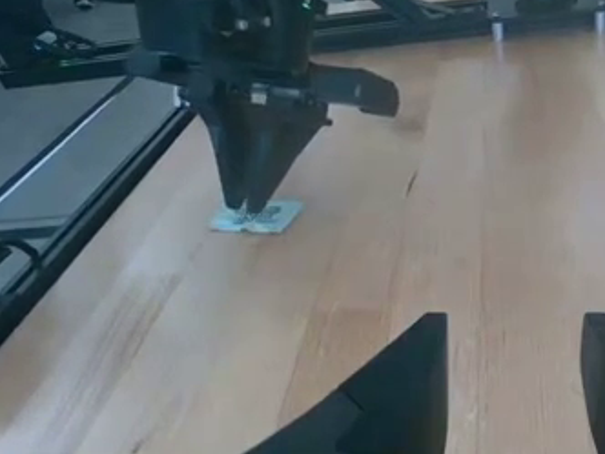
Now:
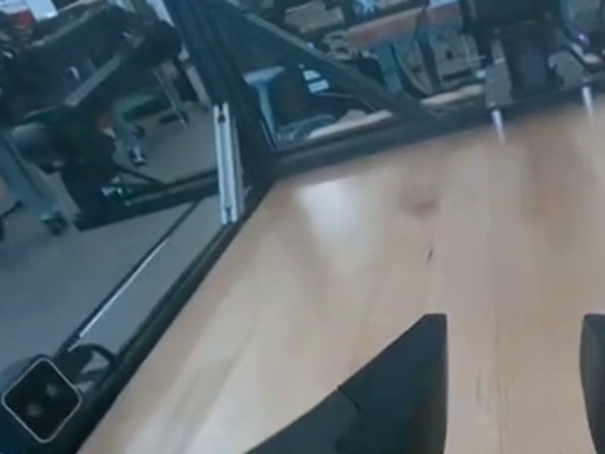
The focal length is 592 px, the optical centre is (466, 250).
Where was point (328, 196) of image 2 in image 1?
hidden
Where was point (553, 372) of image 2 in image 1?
[543, 353]
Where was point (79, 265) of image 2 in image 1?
[11, 113]
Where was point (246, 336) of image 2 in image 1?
[194, 251]
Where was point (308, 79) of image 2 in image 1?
out of view
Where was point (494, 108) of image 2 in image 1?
[496, 19]
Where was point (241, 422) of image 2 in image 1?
[181, 358]
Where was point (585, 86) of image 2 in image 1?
[600, 10]
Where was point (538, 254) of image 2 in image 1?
[534, 204]
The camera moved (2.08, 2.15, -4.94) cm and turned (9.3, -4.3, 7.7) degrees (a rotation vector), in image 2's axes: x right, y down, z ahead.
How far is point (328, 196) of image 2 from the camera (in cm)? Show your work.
Same point in image 1: hidden, so can't triangulate
Estimated depth ≈ 68.2 cm
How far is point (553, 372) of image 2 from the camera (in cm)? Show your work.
Same point in image 1: (543, 353)
Lens distortion: small
Corrected for the turn = (543, 353) rotated by (-9.3, 4.3, -7.7) degrees = (614, 443)
Parallax in y = 443 − 372 = 71 px
Pixels from centre = 443 − 250 = 193 px
Depth = (focal length × move down − pixels from centre × move ahead) / parallax = (592 × 2.15 − 193 × (-4.94)) / 71 = (1272.8 − (-953.42)) / 71 = 2226.22 / 71 = 31.4 cm
